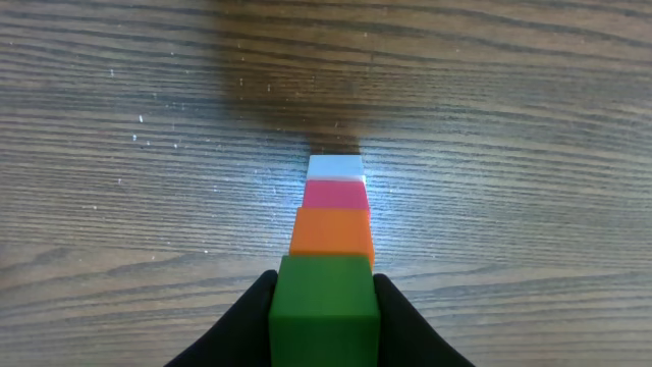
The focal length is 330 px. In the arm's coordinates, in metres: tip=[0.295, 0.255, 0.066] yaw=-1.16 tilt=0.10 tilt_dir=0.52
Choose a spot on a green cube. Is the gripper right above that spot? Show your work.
Green cube: pixel (324, 314)
Where the gripper would land: (325, 289)
Offset right in the image ≈ 0.000 m
Offset up in the image ≈ 0.009 m (measured in the arm's xy plane; from this camera angle, the point appears below the landing spot)
Image right, in the arm's axes = (cos(yaw), sin(yaw)) = (cos(-1.16), sin(-1.16)) = (0.399, -0.917)
Image up, in the arm's axes = (-sin(yaw), cos(yaw)) = (0.917, 0.399)
Move = offset right × image right + offset up × image up = 0.000 × (0.399, -0.917) + 0.009 × (0.917, 0.399) = (0.008, 0.004) m
Goal = tip + move = (0.295, 0.255) + (0.008, 0.004) = (0.303, 0.259) m
Distance to move = √(0.008² + 0.004²) = 0.009 m
Lined up (within 0.02 m)? 0.009 < 0.02, so yes
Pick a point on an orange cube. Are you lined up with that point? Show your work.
Orange cube: pixel (331, 229)
Where the gripper would land: (325, 289)
Offset right in the image ≈ 0.001 m
Offset up in the image ≈ 0.012 m
Image right, in the arm's axes = (cos(yaw), sin(yaw)) = (cos(-1.16), sin(-1.16)) = (0.399, -0.917)
Image up, in the arm's axes = (-sin(yaw), cos(yaw)) = (0.917, 0.399)
Move = offset right × image right + offset up × image up = 0.001 × (0.399, -0.917) + 0.012 × (0.917, 0.399) = (0.011, 0.004) m
Goal = tip + move = (0.295, 0.255) + (0.011, 0.004) = (0.306, 0.259) m
Distance to move = √(0.011² + 0.004²) = 0.012 m
Lined up (within 0.02 m)? 0.012 < 0.02, so yes
